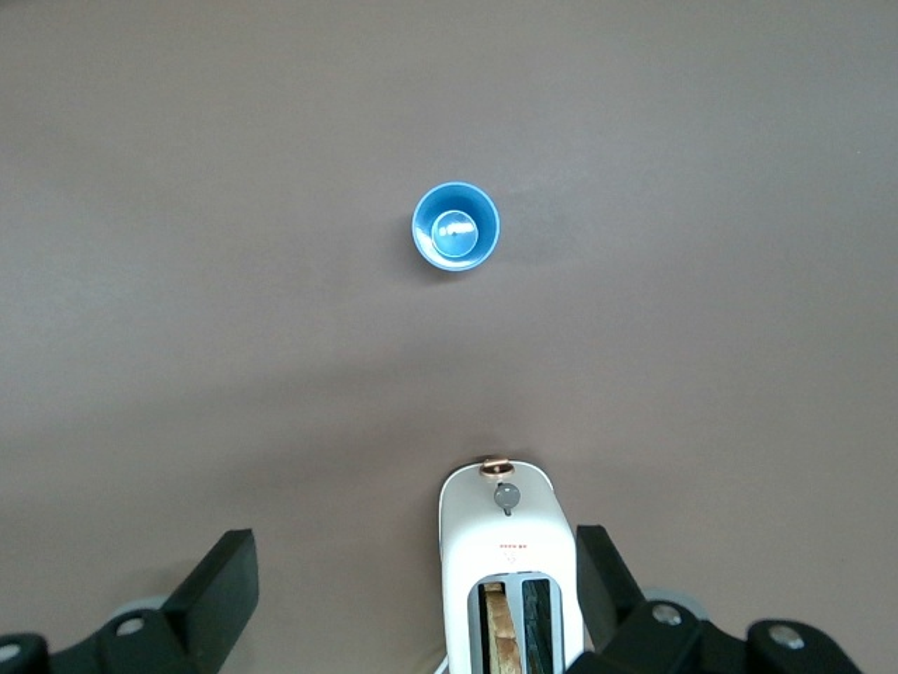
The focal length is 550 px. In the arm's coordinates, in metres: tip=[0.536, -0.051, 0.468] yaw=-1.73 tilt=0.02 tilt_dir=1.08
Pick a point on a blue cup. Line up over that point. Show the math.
Blue cup: at (456, 218)
Where the gripper would land: (447, 346)
Error right in the picture ≈ 0.012 m
Error up in the picture ≈ 0.141 m
Picture right, in the arm's axes = (cos(yaw), sin(yaw)) = (cos(-1.73), sin(-1.73)) = (-0.159, -0.987)
Picture up, in the arm's axes = (-sin(yaw), cos(yaw)) = (0.987, -0.159)
Move = error right × picture right + error up × picture up = 0.012 × (-0.159, -0.987) + 0.141 × (0.987, -0.159) = (0.137, -0.034) m
New position = tip + move = (0.536, -0.051) + (0.137, -0.034) = (0.673, -0.085) m
Length of the move = √(0.137² + (-0.034)²) = 0.141 m
Lined up before moving (within 0.02 m)? 0.141 ≥ 0.02, so no
